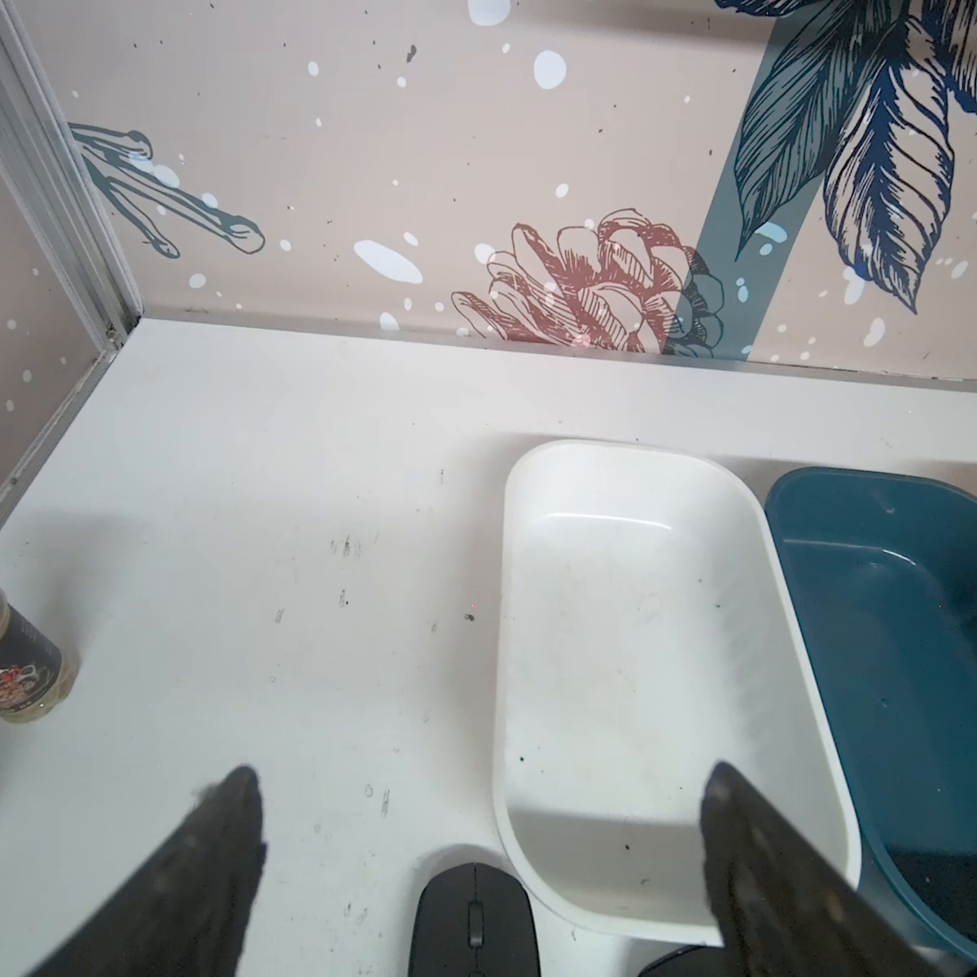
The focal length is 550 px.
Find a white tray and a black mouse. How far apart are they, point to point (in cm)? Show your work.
White tray: at (653, 659), depth ≈ 34.4 cm
Black mouse: at (474, 930), depth ≈ 24.2 cm
Offset in the image plane ≈ 13.8 cm
Depth offset = 34.4 - 24.2 = 10.2 cm
Straight-line distance = √(offset in the image plane² + depth offset²) = √(13.8² + 10.2²) = 17.2 cm
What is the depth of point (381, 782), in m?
0.297
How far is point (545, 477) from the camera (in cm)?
37.0
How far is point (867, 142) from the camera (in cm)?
43.1
